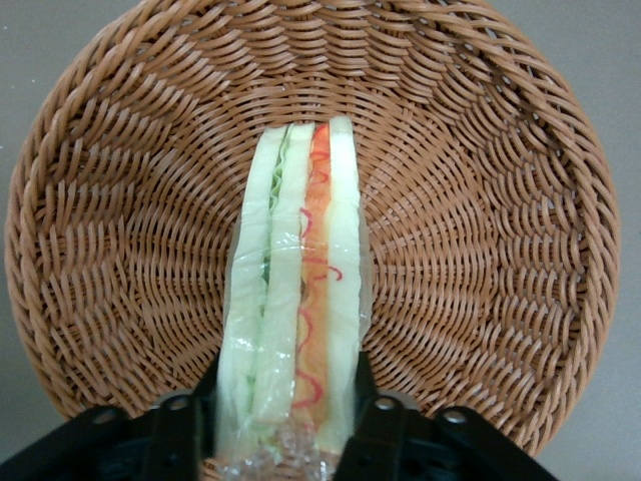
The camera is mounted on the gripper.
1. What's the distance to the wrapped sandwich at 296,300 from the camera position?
5.3 inches.
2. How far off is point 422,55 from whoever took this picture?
7.1 inches.
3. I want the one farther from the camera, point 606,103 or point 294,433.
Point 606,103.
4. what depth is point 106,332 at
8.7 inches.
